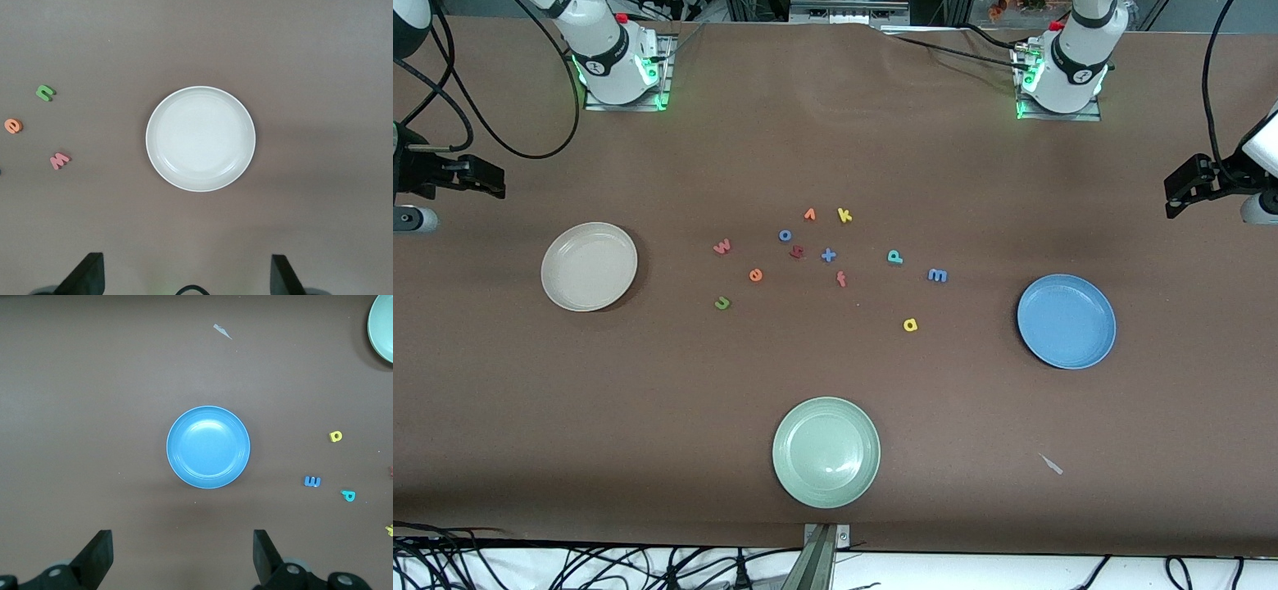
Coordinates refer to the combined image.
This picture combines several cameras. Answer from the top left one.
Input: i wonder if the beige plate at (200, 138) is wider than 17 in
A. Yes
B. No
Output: B.
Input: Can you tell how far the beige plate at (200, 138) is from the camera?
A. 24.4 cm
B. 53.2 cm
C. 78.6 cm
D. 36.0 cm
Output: B.
